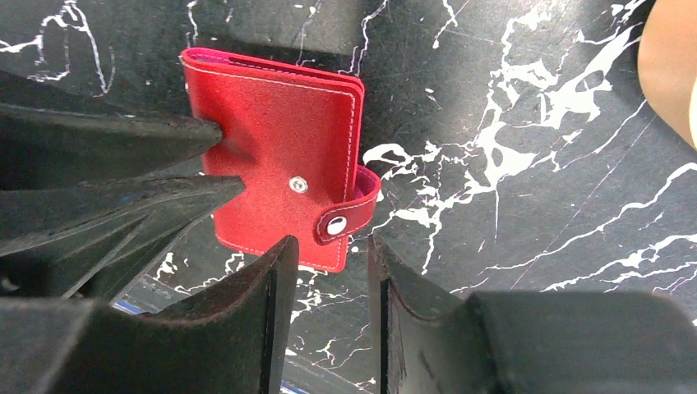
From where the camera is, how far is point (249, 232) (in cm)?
19.2

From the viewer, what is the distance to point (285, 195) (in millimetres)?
171

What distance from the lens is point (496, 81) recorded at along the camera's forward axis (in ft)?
0.446

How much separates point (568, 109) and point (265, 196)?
136mm

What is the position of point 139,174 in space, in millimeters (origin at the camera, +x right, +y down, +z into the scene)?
(-91, -11, 153)

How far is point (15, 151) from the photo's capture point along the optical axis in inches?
4.51

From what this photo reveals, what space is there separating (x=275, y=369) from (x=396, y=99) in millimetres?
110

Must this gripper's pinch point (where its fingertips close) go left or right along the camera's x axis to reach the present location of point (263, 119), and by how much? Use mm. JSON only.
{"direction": "left", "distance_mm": 28}

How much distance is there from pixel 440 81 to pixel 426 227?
0.079 m

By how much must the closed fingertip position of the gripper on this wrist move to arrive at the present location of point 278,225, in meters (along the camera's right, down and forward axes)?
(-0.029, -0.005, 0.034)

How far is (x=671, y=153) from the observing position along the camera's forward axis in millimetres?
140

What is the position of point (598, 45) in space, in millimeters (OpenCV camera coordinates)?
(86, -54, 122)

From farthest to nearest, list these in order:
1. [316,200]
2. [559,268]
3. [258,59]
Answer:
1. [559,268]
2. [316,200]
3. [258,59]

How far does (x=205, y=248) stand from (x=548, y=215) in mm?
204

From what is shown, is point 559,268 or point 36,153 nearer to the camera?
point 36,153

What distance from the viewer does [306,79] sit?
13.4cm

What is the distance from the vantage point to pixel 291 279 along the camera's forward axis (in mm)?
136

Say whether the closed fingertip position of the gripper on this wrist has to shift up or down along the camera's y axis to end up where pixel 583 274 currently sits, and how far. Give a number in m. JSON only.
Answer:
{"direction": "down", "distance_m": 0.022}

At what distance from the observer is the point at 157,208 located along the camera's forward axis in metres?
0.126

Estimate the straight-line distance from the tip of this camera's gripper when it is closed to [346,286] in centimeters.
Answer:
9.3

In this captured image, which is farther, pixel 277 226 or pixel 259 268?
pixel 277 226

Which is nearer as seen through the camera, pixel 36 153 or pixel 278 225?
pixel 36 153

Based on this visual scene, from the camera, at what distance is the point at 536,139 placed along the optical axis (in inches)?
5.79

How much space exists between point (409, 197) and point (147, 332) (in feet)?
0.483

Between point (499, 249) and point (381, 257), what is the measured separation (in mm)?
104

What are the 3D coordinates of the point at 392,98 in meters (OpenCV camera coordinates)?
(0.018, -0.042, 0.148)

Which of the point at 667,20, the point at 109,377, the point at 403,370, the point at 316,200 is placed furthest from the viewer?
the point at 316,200
